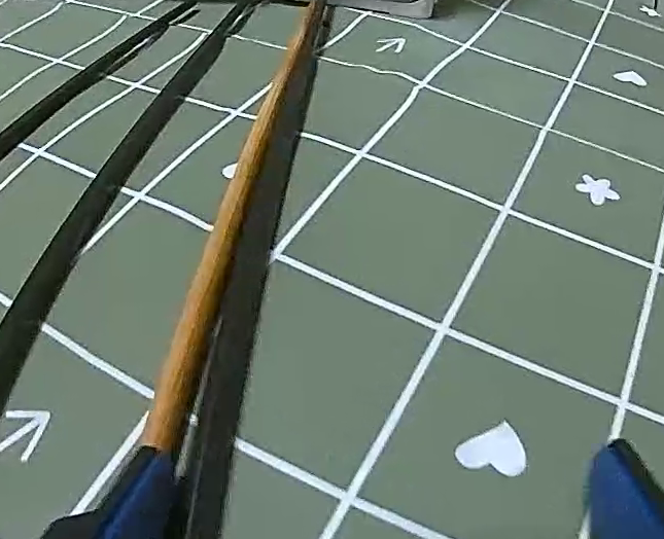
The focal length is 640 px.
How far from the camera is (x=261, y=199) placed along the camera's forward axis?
0.180 meters

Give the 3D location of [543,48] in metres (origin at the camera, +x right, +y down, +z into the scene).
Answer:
(0.094, -0.102, 0.265)

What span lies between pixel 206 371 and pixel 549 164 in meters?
0.131

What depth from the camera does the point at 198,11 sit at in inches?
10.74

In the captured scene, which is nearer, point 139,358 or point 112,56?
point 139,358

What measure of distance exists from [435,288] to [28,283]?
0.361ft

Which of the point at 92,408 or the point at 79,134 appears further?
the point at 79,134

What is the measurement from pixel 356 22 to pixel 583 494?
21.8cm

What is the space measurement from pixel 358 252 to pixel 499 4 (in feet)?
0.646

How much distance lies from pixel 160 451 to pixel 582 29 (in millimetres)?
280

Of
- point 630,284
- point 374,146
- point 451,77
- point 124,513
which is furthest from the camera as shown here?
point 451,77

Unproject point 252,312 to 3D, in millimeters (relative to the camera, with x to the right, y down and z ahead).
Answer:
(-20, 10, 155)

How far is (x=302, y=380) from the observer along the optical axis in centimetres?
14.4

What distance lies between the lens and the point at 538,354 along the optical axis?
0.149 meters

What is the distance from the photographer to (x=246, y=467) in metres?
0.128

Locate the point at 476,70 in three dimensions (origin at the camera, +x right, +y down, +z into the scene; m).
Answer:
(0.057, -0.081, 0.243)

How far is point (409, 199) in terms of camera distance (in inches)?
7.31

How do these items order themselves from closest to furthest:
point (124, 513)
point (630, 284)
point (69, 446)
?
1. point (124, 513)
2. point (69, 446)
3. point (630, 284)

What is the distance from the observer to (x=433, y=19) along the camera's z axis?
0.902 ft

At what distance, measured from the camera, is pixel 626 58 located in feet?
0.877

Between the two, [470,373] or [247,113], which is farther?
[247,113]

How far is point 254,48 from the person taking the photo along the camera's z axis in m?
0.247

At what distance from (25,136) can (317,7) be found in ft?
0.446
